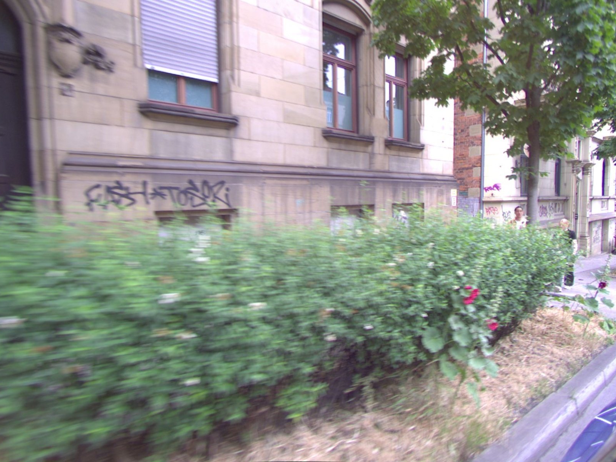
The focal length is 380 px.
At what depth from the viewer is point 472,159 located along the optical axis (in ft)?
38.9

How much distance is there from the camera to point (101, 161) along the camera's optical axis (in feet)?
13.4

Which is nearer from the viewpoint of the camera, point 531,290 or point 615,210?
point 531,290

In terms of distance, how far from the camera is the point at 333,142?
6.51 metres

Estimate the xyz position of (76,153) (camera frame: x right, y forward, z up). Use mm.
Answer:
(-2462, 3994, 797)

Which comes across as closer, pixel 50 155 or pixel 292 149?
pixel 50 155

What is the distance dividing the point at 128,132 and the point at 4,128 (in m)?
1.17

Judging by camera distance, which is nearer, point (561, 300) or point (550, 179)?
point (561, 300)

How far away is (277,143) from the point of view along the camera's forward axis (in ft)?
18.8

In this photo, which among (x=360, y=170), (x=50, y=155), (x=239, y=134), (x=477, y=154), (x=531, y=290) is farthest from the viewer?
(x=477, y=154)

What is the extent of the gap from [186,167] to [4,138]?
1835 millimetres

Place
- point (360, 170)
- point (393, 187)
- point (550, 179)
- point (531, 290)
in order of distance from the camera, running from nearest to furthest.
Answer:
point (360, 170)
point (393, 187)
point (531, 290)
point (550, 179)

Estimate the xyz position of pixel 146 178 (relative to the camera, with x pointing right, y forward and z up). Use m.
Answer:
(-1.87, 4.38, 0.58)

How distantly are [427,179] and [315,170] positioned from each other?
329cm

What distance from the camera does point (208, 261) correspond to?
5.28 m

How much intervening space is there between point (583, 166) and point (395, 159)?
12.7 metres

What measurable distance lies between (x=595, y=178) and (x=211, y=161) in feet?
64.2

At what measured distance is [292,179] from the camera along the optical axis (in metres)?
5.86

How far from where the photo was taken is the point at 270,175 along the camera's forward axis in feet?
18.2

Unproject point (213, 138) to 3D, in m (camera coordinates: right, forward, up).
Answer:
(-1.26, 5.04, 1.19)

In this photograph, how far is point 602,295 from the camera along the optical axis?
26.5 feet

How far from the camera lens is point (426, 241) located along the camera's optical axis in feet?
9.20

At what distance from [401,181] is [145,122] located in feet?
16.3
